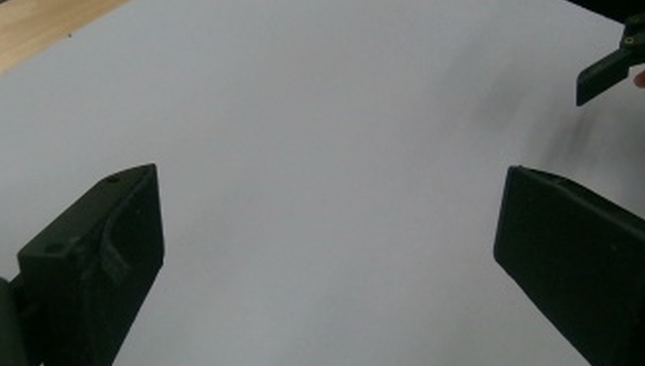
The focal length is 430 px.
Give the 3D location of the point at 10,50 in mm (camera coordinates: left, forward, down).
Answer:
(264, 335, -113)

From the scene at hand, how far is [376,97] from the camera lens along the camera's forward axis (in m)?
0.357

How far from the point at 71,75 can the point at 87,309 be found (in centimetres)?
30.4

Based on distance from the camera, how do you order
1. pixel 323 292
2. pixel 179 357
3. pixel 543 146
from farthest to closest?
pixel 543 146 > pixel 323 292 > pixel 179 357

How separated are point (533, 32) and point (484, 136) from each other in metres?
0.175

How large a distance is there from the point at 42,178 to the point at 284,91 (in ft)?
0.605

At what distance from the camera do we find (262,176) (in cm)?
29.1

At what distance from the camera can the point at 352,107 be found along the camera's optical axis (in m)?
0.345

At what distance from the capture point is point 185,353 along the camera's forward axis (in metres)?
0.218

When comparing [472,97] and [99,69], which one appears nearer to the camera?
[99,69]

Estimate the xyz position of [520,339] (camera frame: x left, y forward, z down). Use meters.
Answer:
(-0.116, 0.261, 0.092)

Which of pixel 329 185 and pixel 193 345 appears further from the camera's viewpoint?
pixel 329 185

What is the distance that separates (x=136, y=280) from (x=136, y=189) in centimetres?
1.8

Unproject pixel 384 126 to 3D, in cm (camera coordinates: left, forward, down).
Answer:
(-4.8, 33.9, -4.4)

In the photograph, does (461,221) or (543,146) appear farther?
(543,146)

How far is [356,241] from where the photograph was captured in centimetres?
27.7

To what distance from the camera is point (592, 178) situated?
0.349 m

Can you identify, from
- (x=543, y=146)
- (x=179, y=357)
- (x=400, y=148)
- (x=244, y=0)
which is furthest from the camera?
(x=244, y=0)

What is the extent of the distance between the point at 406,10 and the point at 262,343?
35.2cm

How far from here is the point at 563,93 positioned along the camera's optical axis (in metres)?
0.403

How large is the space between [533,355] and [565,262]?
0.206 meters

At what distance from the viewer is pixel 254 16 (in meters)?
0.388

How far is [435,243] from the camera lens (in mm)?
288
